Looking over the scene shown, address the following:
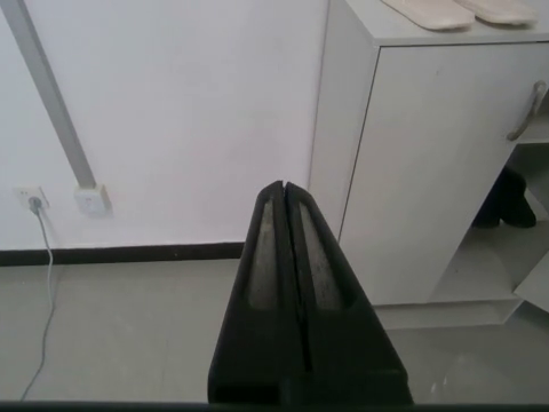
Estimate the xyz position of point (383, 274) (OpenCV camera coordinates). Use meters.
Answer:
(0.217, 0.137, 0.761)

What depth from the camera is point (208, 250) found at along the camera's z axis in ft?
3.396

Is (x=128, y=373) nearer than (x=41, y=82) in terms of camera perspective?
No

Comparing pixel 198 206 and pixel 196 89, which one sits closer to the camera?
pixel 196 89

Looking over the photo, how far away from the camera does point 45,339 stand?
2.867ft

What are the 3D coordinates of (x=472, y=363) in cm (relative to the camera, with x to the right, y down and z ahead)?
(47.0, 37.5, 90.8)

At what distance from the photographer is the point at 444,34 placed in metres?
0.453

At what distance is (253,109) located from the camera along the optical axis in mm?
773

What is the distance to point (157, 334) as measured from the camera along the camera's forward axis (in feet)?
2.952

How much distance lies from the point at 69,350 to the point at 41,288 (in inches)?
8.25

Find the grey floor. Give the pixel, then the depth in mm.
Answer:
(118, 332), 896 mm

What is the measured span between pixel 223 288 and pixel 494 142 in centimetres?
70.0

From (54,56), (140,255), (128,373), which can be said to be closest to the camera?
(54,56)

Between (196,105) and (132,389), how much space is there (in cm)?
63.5

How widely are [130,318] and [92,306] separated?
4.45 inches

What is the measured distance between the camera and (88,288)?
0.970 m

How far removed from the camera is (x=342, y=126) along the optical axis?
595 millimetres

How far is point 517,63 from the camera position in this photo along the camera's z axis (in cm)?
49.0
